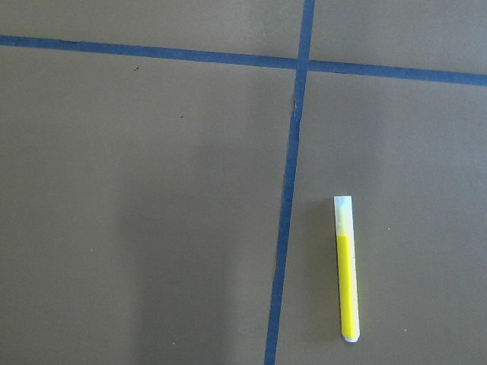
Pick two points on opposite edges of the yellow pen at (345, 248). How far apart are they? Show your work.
Actual span ≈ 13.4 cm
Endpoints: (342, 196), (351, 341)
Span in the image = √((351 - 342)² + (341 - 196)²) = 145 px
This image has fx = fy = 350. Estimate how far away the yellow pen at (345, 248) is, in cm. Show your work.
Distance from the camera = focal length · actual span / span in the image = 350 · 13.4 / 145 = 32.3 cm
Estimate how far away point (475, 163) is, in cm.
32.3
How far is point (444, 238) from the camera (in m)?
0.325
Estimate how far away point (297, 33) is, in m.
0.334
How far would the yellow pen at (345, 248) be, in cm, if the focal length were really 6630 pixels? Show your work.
Distance from the camera = focal length · actual span / span in the image = 6630 · 13.4 / 145 = 612.7 cm
